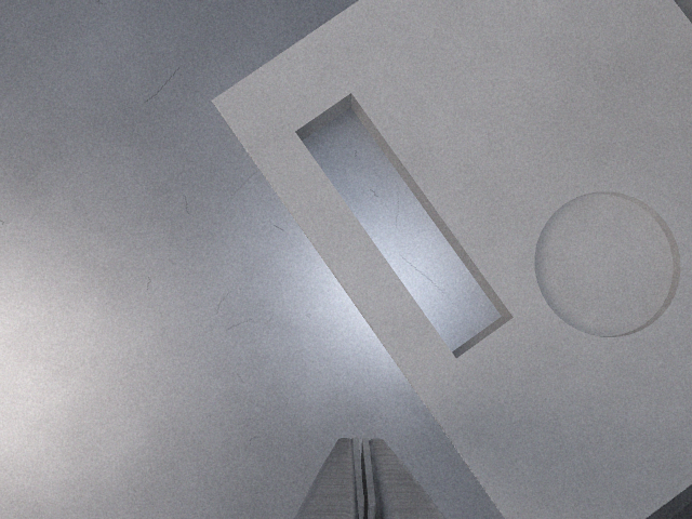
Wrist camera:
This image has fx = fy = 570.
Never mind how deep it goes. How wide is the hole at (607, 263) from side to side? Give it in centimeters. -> 4.4 cm
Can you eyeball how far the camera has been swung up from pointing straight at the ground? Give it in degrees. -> 4°
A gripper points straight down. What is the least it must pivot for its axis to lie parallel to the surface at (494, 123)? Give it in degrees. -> 90°
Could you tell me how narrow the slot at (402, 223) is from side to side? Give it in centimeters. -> 2.1 cm
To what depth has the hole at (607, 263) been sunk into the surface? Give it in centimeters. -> 0.4 cm
